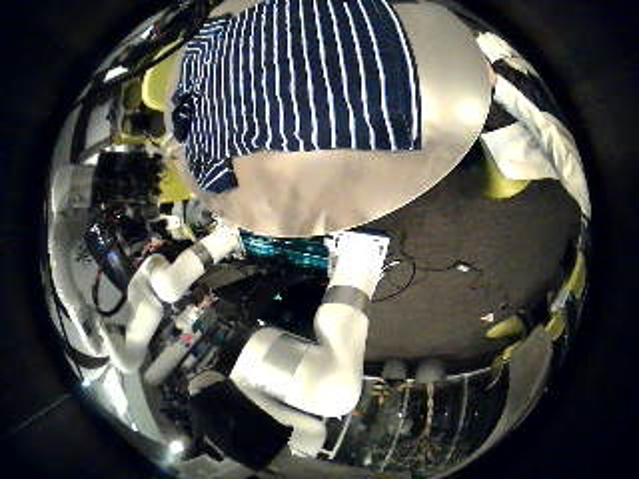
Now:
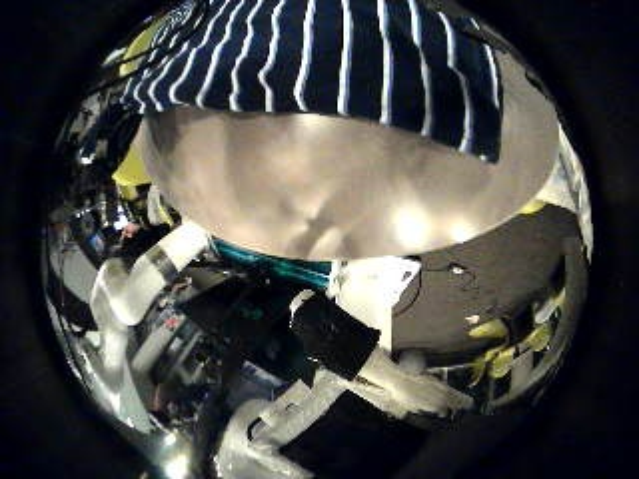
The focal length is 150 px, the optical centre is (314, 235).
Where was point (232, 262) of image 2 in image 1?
[255, 258]
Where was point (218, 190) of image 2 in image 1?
[255, 199]
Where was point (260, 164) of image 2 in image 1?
[280, 183]
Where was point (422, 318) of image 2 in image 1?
[436, 322]
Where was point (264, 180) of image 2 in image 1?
[283, 191]
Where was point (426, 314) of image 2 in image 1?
[439, 317]
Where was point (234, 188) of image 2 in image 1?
[265, 197]
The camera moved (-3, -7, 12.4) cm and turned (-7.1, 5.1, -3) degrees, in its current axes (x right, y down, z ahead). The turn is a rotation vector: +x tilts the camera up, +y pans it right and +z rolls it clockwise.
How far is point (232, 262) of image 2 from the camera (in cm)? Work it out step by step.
Match in image 1: (255, 258)
Lens distortion: too large to triangulate
Depth ~ 40.5 cm
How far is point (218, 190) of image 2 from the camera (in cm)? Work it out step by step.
Match in image 1: (255, 199)
Lens distortion: too large to triangulate
Depth ~ 17.5 cm
